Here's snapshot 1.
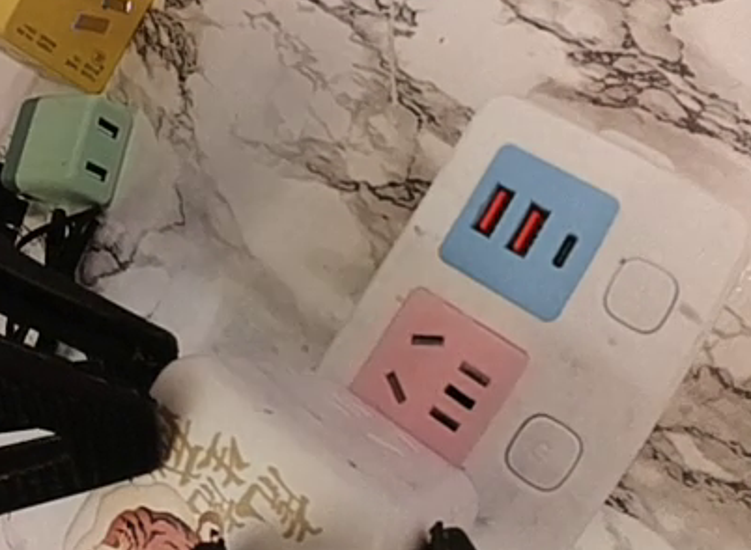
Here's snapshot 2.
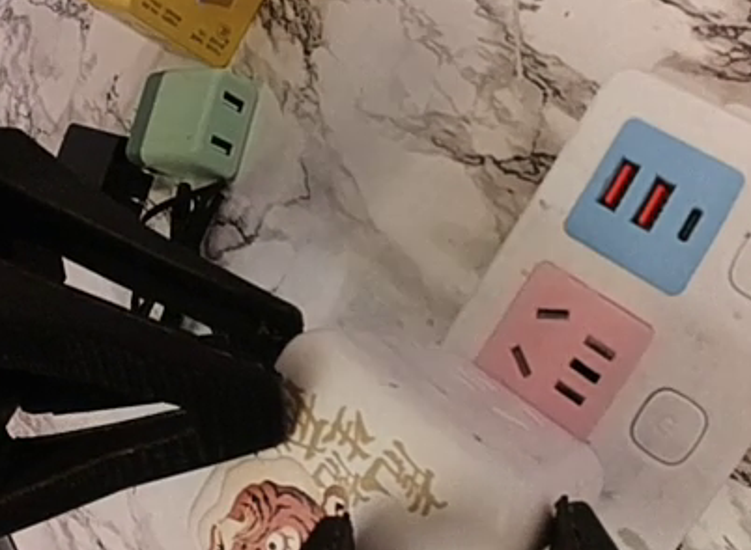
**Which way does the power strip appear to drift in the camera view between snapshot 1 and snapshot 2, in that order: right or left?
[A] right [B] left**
A

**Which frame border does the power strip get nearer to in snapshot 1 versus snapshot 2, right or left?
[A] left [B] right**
A

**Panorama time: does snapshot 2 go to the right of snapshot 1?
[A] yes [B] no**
B

